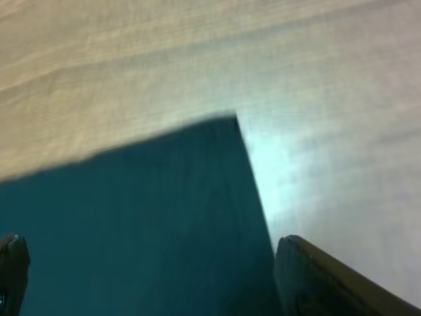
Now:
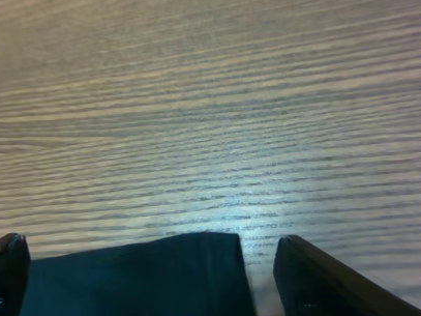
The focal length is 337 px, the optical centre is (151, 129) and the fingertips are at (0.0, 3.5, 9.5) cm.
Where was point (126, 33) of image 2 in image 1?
out of view
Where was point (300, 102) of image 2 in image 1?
[273, 31]
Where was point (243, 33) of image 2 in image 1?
out of view
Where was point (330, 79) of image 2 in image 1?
[292, 14]
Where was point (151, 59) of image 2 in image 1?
[168, 11]
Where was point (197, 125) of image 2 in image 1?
[204, 55]
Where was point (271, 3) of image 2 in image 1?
out of view
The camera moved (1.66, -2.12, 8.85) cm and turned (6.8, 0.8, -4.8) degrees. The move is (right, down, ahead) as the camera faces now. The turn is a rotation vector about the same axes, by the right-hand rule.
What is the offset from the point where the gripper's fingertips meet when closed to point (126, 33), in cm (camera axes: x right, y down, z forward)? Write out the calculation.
In image 1: out of view, so can't triangulate
Estimated depth ~ 22.1 cm
Right of the camera = (x - centre x) * depth / focal length = (126 - 151) * 22.1 / 337 = -1.6 cm
Down from the camera = (y - centre y) * depth / focal length = (33 - 129) * 22.1 / 337 = -6.3 cm
Offset = (right, down, depth) - fingertips = (-1.6, -6.3, 22.1) - (0.0, 3.5, 9.5) = (-1.6, -9.8, 12.6) cm
Is that point where the fingertips would close? no
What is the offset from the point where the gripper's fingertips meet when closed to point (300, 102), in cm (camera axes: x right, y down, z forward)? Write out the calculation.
In image 1: (273, 31)
Lens distortion: small
Without the rotation = (273, 31) rotated by (-6.8, -0.8, 4.8) degrees = (271, 83)
Disparity in x = 271 - 300 = -29 px
Pixels from centre = 271 - 151 = 120 px
Depth = (focal length * move right - pixels from centre * move ahead) / disparity = (337 * 1.66 - 120 * 8.85) / (-29) = (559.42 - 1062) / (-29) = -502.58 / (-29) = 17.3 cm
Right of the camera = (x - centre x) * depth / focal length = (300 - 151) * 17.3 / 337 = 7.6 cm
Down from the camera = (y - centre y) * depth / focal length = (102 - 129) * 17.3 / 337 = -1.4 cm
Offset = (right, down, depth) - fingertips = (7.6, -1.4, 17.3) - (0.0, 3.5, 9.5) = (7.6, -4.9, 7.8) cm
Is that point where the fingertips would close? no
